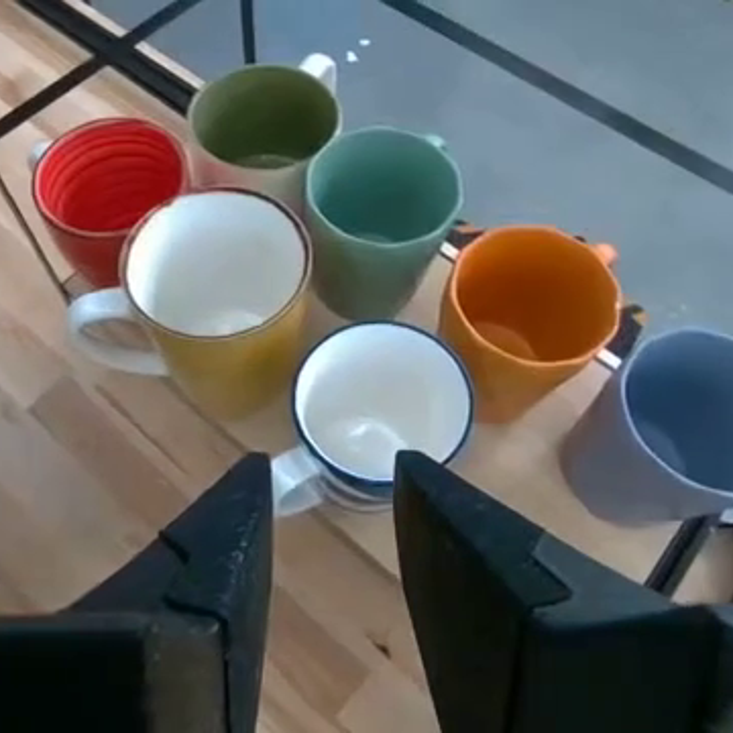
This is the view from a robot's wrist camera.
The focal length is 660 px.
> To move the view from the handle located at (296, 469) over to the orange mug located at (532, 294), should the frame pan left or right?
right
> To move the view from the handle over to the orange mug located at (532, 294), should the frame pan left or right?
right
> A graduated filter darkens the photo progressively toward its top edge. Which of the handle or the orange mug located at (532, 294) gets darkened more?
the orange mug
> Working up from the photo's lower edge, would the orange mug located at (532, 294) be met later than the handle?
yes
